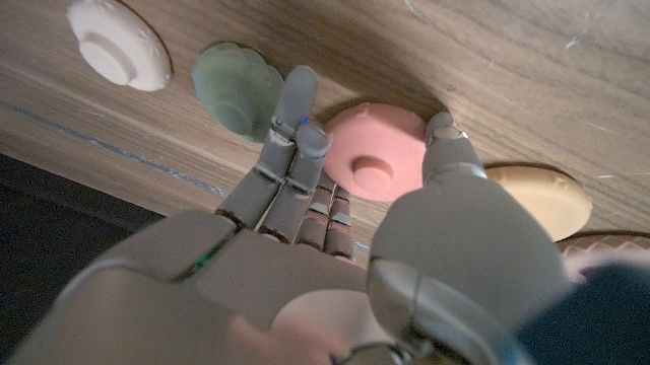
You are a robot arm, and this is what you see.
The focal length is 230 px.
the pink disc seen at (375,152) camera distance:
13.3 centimetres
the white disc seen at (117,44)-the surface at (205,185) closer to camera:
The white disc seen at (117,44)
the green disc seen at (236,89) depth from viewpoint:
12.6 centimetres
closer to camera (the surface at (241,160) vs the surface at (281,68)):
The surface at (281,68)
